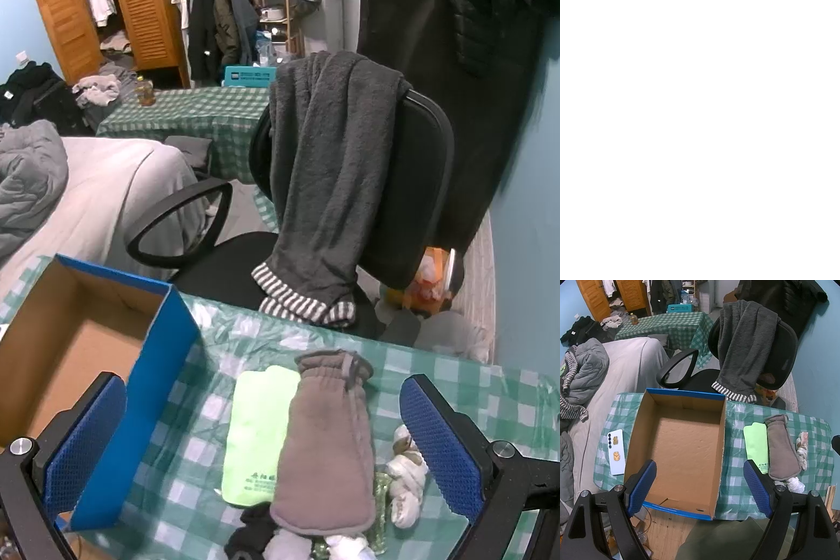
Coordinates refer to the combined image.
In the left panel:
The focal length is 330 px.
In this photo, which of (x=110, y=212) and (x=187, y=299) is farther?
(x=110, y=212)

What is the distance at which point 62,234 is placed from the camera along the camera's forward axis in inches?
37.66

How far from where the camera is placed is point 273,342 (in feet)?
1.43

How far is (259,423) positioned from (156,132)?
5.495ft

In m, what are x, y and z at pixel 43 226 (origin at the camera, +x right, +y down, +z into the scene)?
(-0.872, -0.202, 0.999)

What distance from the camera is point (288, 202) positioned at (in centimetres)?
71.5

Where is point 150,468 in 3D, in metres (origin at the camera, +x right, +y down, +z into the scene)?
(-0.157, 0.233, 0.342)

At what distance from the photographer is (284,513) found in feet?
0.93

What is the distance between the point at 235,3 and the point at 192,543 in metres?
2.30

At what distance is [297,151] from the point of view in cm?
62.7

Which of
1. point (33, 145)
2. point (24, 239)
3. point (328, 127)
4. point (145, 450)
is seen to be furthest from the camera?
point (33, 145)

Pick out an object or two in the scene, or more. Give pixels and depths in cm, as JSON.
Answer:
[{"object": "light green pouch", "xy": [258, 432], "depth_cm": 36.5}, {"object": "empty blue cardboard box", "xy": [168, 367], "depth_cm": 38.5}, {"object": "brown-grey mitten", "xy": [328, 454], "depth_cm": 31.0}]

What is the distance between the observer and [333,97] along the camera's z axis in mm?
524

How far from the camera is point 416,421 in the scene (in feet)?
0.32

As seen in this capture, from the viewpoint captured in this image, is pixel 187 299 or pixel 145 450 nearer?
pixel 145 450

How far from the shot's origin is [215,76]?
190.1 cm

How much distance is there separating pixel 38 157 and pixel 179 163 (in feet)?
2.02

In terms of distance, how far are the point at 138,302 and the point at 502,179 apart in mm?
1027
